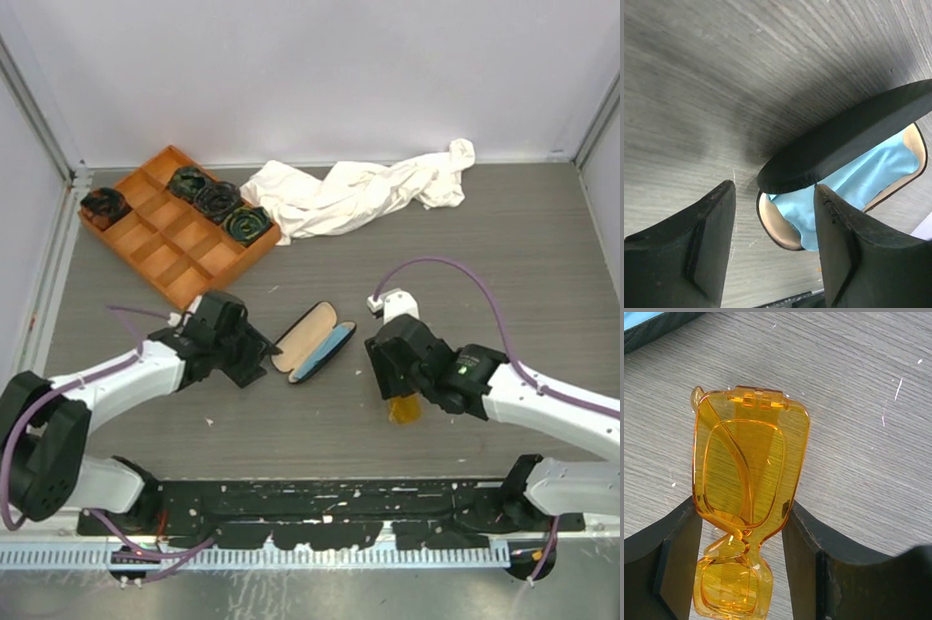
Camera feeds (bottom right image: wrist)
Which one's further back, the amber sunglasses located at column 749, row 472 or the spot at pixel column 870, row 345? Reply in plain English. -> The spot at pixel column 870, row 345 is deeper.
The spot at pixel column 820, row 571 or the spot at pixel column 777, row 494, farther from camera? Reply in plain English. -> It would be the spot at pixel column 777, row 494.
Checking: how far is the spot at pixel column 886, row 330 from my camera right now? Reply in plain English. -> That's 8.5 in.
How distant is the amber sunglasses located at column 749, row 472 from the spot at pixel column 777, row 494? Reply in plain English. -> About 0.6 in, straight-line.
The spot at pixel column 798, row 489: less than 7 in from camera? True or false? -> false
Please report the distance between the lens and the spot at pixel column 831, row 334. Reply in plain English. -> Roughly 8.3 in from the viewpoint.
What distance separates the spot at pixel column 681, row 473 from the camera? Reply in plain English. -> Looks like 8.4 in.
I'm wondering how far the spot at pixel column 798, row 489 is from the spot at pixel column 886, row 330. Reply in plain English. -> Straight line: 5.4 in.
